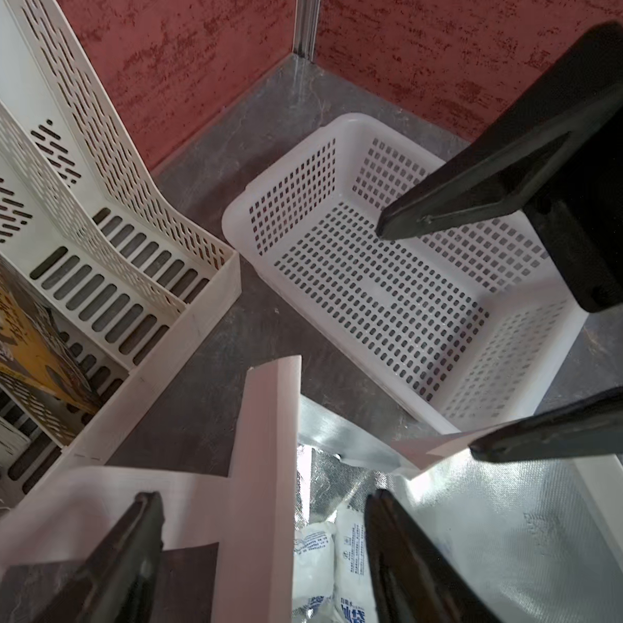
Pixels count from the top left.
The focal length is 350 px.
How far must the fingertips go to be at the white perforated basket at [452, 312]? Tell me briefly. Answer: Around 17.4 in, I'd say.
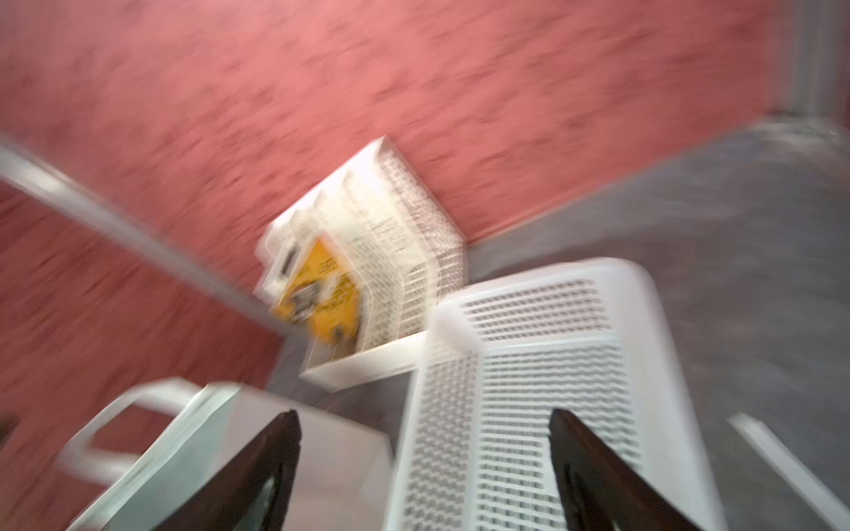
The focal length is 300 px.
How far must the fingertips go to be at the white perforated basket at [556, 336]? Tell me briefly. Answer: Around 14.1 in, I'd say.
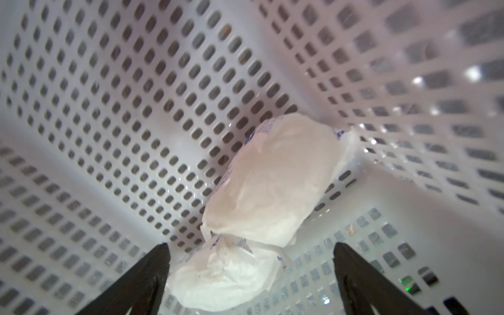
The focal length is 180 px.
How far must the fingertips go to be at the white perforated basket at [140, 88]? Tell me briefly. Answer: Around 5.3 in, I'd say.
